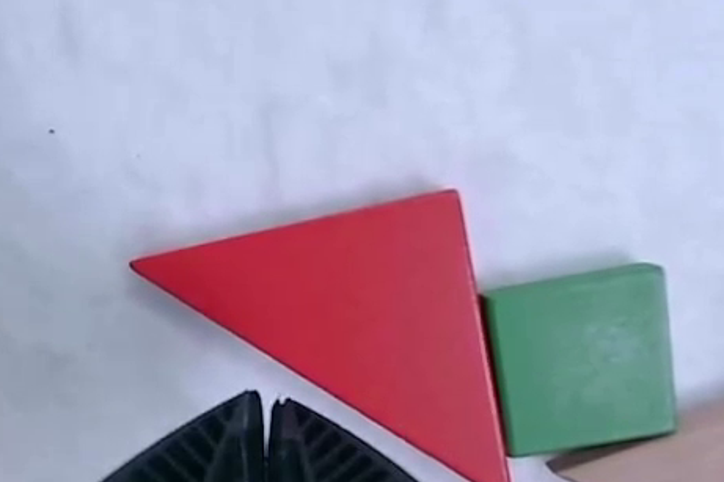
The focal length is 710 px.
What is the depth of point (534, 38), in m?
0.151
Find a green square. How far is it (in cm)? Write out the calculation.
Pixel: (580, 357)
Opposite edges: (495, 376), (670, 345)
Span in pixels = √((670 − 495)² + (376 − 345)²) = 178 px
Real span ≈ 3.7 cm
Distance from the camera = focal length × real span ÷ span in pixels = 710 × 3.7 ÷ 178 = 14.8 cm
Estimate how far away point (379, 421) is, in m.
0.159
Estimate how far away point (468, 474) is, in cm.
16.1
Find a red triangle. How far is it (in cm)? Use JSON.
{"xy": [357, 305], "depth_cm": 15.5}
